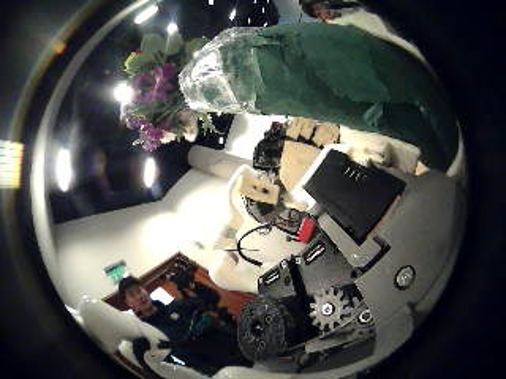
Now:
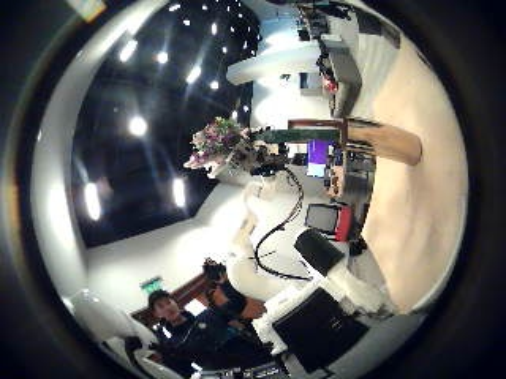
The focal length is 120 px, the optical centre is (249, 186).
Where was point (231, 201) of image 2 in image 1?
[202, 189]
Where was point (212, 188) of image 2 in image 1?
[184, 173]
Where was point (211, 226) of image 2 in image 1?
[178, 212]
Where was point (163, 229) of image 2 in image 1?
[128, 210]
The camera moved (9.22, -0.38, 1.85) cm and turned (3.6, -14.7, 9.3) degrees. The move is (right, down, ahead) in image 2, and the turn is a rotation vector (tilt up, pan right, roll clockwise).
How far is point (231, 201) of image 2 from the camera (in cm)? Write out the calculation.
Same point in image 1: (202, 189)
Lens distortion: small
Corrected for the turn = (202, 189) rotated by (-3.6, 14.7, -9.3) degrees = (236, 201)
Parallax in x = 236 - 231 = 5 px, too small to triangulate
Estimated depth ≈ 318.0 cm
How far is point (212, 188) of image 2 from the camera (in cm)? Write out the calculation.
Same point in image 1: (184, 173)
Lens distortion: too large to triangulate
Estimated depth ≈ 381.4 cm
